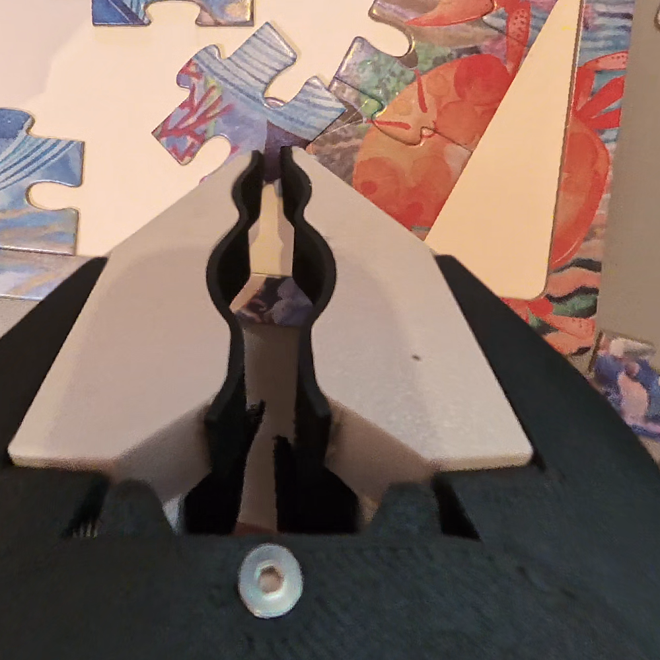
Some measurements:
Say the depth of the point at (x=479, y=435). (Unit: centimeters) No need to be exact. Number only.
Answer: 7
Tell which is farther away: the point at (x=591, y=388) or the point at (x=306, y=164).
Answer: point at (x=306, y=164)
depth of the point at (x=430, y=209)
(Unit: centimeters) No need to be exact. Number only.
Answer: 16
Measure the straight-line distance from the point at (x=196, y=11) to the point at (x=479, y=435). (Unit: centimeters) No need to be exact. Number only.
Answer: 13
Say which is more distant from the camera: the point at (x=196, y=11) or the point at (x=522, y=595).
Answer: point at (x=196, y=11)
In this photo, does the point at (x=515, y=29) lie less than 30 centimeters from the point the shot was taken from?
Answer: Yes.
